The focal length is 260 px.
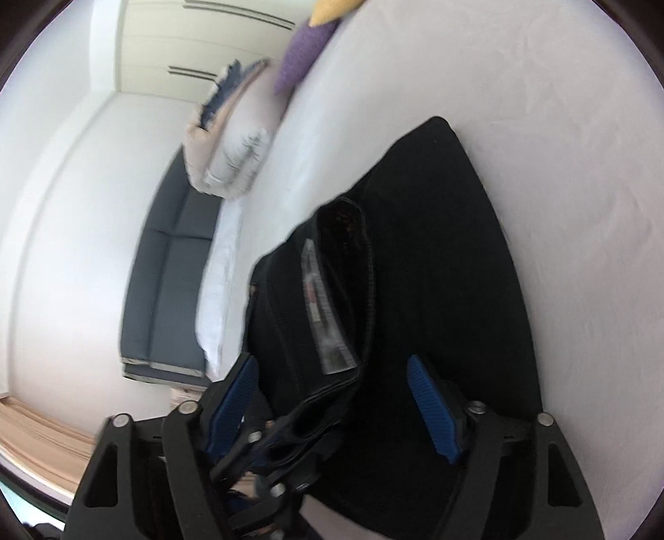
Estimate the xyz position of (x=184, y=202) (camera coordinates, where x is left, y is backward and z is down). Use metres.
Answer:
(1.040, -1.567, -0.489)

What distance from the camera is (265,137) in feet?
2.840

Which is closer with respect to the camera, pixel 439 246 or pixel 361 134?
pixel 439 246

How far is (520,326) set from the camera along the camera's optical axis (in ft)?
0.261

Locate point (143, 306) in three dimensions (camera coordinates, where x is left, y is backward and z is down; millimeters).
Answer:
(1163, -1263, 201)

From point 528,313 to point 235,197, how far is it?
4.822 ft

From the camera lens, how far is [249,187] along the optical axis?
1222 millimetres

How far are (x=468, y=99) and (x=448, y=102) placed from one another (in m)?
0.019

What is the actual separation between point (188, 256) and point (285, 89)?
1.166m

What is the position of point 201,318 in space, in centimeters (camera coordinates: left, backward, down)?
(64.6, -114.6, 23.0)

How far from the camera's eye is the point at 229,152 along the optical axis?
0.935 meters

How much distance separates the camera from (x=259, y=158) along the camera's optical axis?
0.983 meters

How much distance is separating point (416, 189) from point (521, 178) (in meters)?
0.059

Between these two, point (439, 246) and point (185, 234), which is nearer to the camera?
point (439, 246)

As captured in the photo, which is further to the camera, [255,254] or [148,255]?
[148,255]

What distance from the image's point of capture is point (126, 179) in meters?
1.478

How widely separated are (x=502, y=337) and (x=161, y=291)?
5.555ft

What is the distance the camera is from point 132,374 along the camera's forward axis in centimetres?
113.2

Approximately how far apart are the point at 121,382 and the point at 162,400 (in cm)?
31.5

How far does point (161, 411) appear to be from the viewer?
121.2cm

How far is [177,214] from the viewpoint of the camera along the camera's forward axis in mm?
1525

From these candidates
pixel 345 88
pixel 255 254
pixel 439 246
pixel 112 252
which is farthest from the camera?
pixel 112 252

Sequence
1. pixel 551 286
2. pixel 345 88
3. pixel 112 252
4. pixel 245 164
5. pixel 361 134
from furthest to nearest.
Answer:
pixel 112 252, pixel 245 164, pixel 345 88, pixel 361 134, pixel 551 286
